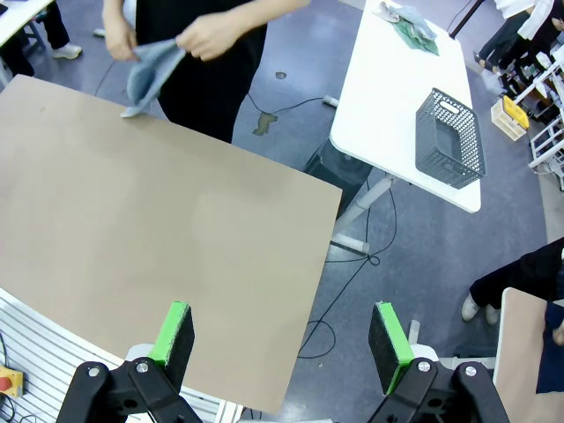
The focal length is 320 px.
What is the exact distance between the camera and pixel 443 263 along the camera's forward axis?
1.899 metres

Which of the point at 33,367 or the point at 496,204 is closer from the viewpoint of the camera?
the point at 33,367

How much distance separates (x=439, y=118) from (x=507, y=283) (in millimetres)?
1016

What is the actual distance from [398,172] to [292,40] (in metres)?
1.955

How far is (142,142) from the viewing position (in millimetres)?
777

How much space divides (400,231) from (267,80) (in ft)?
4.483

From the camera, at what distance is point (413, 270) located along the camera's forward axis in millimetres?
1830

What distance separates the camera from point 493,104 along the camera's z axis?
9.347 feet

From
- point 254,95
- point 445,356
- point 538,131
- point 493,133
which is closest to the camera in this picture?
point 445,356

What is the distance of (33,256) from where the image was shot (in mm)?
603

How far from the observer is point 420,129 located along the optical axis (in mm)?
997

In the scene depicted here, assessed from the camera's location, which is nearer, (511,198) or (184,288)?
(184,288)

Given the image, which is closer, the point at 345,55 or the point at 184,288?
the point at 184,288

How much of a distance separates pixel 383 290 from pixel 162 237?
1.395 meters

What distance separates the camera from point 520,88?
9.897 feet

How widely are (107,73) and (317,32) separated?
1.785 meters

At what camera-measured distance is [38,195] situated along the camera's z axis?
0.655 metres

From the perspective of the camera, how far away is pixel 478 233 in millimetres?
2073

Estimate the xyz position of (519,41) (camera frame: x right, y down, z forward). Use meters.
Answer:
(2.922, -2.171, 2.701)

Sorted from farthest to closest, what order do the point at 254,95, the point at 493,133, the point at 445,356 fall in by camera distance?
the point at 493,133 → the point at 254,95 → the point at 445,356

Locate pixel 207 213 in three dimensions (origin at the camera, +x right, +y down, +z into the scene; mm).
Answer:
(-181, -9, 750)

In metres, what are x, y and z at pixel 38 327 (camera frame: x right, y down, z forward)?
(-0.674, 0.303, 0.655)

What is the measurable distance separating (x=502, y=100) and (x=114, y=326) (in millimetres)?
3662
